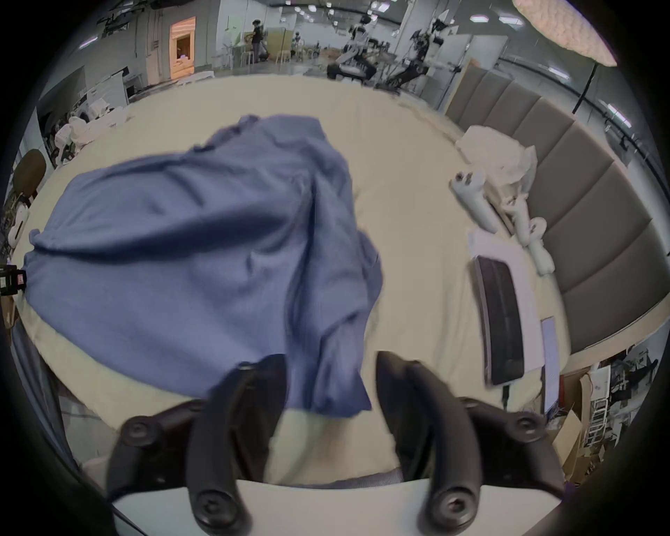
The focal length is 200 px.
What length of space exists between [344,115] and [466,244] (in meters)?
0.369

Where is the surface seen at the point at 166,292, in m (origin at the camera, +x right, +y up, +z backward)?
(-0.153, -0.022, -0.136)

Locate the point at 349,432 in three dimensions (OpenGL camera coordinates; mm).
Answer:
(11, -133, -125)

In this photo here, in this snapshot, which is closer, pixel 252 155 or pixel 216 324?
pixel 216 324

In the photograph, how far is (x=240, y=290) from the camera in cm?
14.5

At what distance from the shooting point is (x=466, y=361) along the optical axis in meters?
0.162

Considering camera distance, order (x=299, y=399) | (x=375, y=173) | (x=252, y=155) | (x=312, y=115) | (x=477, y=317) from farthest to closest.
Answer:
(x=312, y=115)
(x=375, y=173)
(x=252, y=155)
(x=477, y=317)
(x=299, y=399)

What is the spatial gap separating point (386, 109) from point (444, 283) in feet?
1.879

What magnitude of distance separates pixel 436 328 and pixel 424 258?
78mm

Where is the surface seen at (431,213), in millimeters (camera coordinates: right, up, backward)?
(135, 77, -250)

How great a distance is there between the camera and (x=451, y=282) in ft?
0.666

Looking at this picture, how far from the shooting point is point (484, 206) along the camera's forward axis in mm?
261

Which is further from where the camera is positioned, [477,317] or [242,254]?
[477,317]

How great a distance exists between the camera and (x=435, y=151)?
37.0 cm

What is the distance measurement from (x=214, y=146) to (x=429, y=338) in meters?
0.364

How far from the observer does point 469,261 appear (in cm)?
22.6

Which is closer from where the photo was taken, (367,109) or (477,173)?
(477,173)

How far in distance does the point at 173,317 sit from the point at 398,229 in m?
0.246

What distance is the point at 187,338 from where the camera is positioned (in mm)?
126

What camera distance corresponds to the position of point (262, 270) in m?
0.153

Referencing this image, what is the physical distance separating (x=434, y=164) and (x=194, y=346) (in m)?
0.463

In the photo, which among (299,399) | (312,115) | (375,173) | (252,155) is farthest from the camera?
(312,115)

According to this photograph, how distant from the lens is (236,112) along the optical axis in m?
0.295
